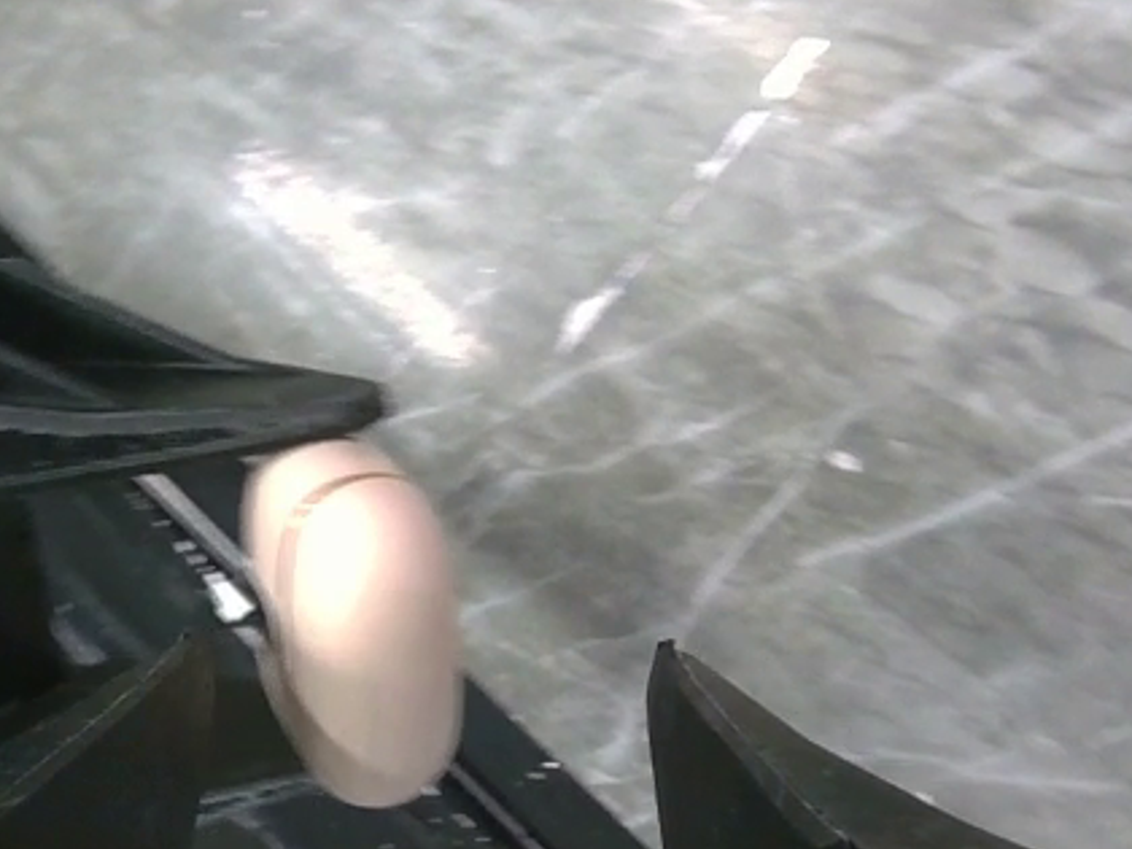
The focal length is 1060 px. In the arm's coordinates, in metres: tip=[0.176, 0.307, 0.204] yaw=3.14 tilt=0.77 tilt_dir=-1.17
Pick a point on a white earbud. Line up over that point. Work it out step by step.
White earbud: at (349, 548)
Spot straight below the gripper: (423, 672)
Offset right in the image ≈ -0.006 m
Offset up in the image ≈ 0.019 m
Image right, in the arm's axes = (cos(yaw), sin(yaw)) = (cos(3.14), sin(3.14)) = (-1.000, 0.002)
Image up, in the arm's axes = (-sin(yaw), cos(yaw)) = (-0.002, -1.000)
Move = offset right * image right + offset up * image up = -0.006 * (-1.000, 0.002) + 0.019 * (-0.002, -1.000) = (0.006, -0.019) m
Target = tip + move = (0.176, 0.307) + (0.006, -0.019) = (0.182, 0.288) m
Distance to move = sqrt(0.006^2 + (-0.019)^2) = 0.01992 m
Lined up to begin with (within 0.02 m)? 0.01992 < 0.02, so yes
